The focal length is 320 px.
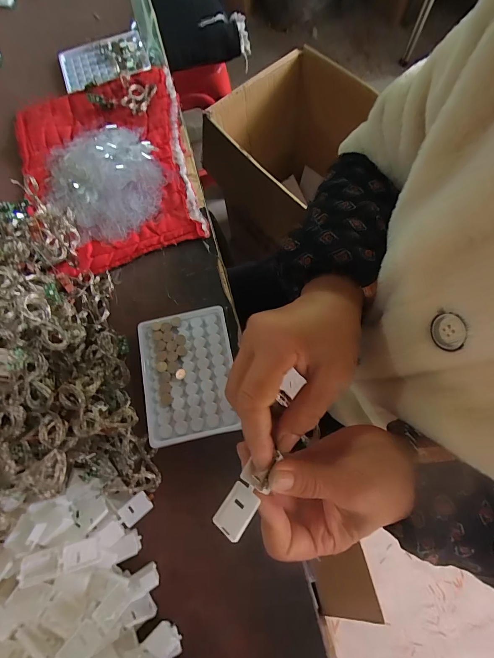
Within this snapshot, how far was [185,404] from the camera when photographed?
0.318 meters

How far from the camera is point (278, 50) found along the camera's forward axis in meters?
1.596

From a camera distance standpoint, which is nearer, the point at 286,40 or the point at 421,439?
the point at 421,439

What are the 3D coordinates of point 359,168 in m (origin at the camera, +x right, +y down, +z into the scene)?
(0.105, -0.149, 0.293)

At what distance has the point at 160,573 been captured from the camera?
28.7 cm

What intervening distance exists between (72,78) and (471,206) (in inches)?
23.82

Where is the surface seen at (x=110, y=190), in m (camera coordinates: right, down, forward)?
(-0.171, -0.173, 0.394)

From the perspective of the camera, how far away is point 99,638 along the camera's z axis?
23.4 centimetres

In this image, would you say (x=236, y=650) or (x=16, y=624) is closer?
(x=16, y=624)

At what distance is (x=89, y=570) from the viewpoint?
25.7 centimetres

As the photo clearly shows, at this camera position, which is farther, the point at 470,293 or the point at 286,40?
the point at 286,40

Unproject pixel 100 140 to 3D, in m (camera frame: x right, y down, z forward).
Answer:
(-0.197, -0.254, 0.425)

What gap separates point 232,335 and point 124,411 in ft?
0.429

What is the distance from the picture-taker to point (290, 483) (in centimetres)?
19.1

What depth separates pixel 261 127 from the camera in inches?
37.20

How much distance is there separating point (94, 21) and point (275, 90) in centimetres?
46.3

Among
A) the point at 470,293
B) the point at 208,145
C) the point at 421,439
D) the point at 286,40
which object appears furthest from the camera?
the point at 286,40

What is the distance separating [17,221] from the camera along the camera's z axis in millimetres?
341

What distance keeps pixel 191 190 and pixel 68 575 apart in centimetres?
41.2

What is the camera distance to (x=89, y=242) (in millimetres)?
388

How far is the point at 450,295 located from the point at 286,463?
5.55 inches

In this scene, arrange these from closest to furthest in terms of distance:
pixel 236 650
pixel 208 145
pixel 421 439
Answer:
pixel 421 439 < pixel 236 650 < pixel 208 145

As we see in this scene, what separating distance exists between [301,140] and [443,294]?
1173 mm
